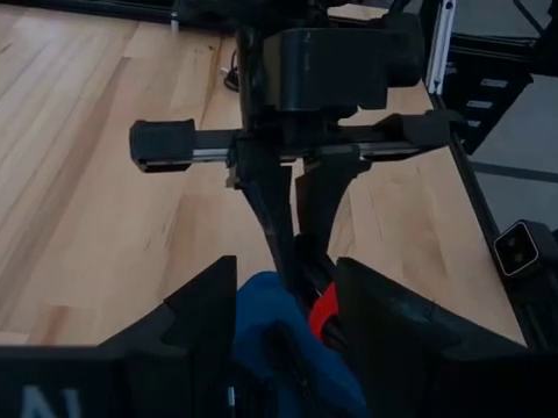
which of the spot at (430,307) and the spot at (367,239) does the camera see from farther away
the spot at (367,239)
How far does the camera sit from the spot at (336,166)?
8.3 inches
Which is at less depth: the spot at (413,218) or the spot at (83,267)?
the spot at (83,267)
7 inches — is the spot at (357,184) closer than that to the camera? Yes or no?
no
How far from the camera would you say the spot at (287,218) is?
8.3 inches
